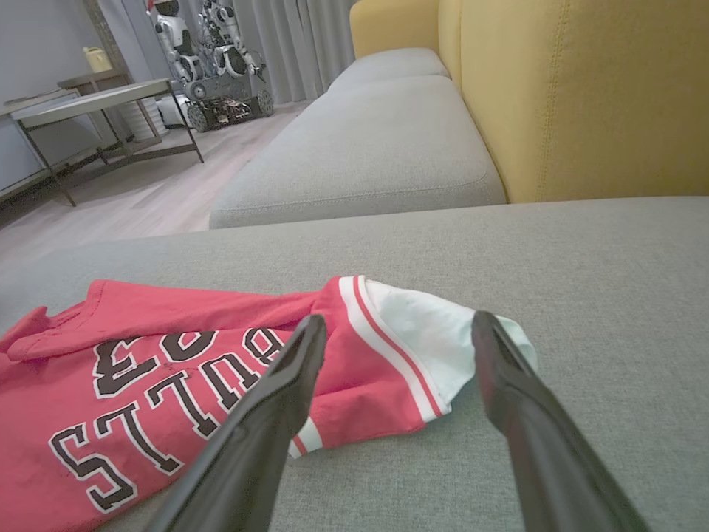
[INFO] pixel (115, 202) behind pixel (342, 237) (depth) (m): 1.6
[INFO] estimated 3D distance, pixel (342, 237) to pixel (126, 49) (m): 3.9
[INFO] pixel (660, 148) depth (from camera) (m): 0.5
[INFO] pixel (22, 256) to pixel (115, 202) straight line (m): 0.5
[INFO] depth of pixel (145, 182) (m): 2.2
[INFO] lens-to-pixel (22, 256) distance (m): 1.7
[INFO] greater camera distance (pixel (533, 277), pixel (126, 49)): pixel (126, 49)
